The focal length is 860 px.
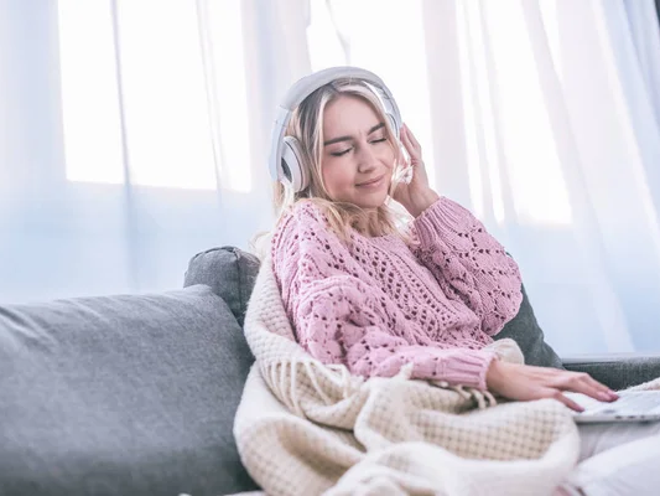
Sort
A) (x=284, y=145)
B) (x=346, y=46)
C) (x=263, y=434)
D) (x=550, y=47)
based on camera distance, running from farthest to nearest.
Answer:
1. (x=550, y=47)
2. (x=346, y=46)
3. (x=284, y=145)
4. (x=263, y=434)

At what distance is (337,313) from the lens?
45.8 inches

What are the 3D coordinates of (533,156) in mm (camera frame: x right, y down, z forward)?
(576, -258, 2457)

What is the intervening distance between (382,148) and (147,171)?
474 mm

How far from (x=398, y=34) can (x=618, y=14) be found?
843 mm

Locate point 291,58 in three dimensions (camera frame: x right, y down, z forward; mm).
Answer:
(-86, -424, 1935)

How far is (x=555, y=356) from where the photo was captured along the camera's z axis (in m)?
1.64

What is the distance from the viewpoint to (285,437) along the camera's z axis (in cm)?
100

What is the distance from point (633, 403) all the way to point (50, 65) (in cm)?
114

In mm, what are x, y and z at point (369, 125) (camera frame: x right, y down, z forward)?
(69, -212, 1502)

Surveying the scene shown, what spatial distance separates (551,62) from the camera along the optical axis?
2.48 m

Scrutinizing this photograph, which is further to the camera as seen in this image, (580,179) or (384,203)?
(580,179)

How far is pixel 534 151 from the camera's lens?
2457 mm

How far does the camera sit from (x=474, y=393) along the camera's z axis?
1119 mm

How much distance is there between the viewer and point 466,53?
2.40 m

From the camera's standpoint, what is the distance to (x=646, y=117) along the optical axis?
2.67 meters

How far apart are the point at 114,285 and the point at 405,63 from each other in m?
1.05

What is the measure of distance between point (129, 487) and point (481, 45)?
1841 millimetres

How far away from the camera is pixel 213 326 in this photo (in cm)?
126

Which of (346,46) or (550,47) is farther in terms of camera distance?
(550,47)

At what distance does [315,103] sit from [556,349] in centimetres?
129

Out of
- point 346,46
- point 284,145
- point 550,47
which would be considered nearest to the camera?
point 284,145

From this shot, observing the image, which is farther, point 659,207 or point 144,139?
point 659,207
